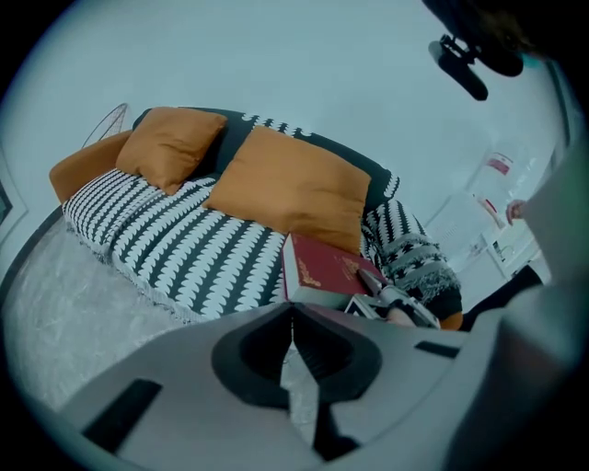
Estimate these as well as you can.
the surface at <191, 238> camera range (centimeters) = 29.6
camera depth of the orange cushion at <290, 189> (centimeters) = 37.3
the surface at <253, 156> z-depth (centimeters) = 38.4
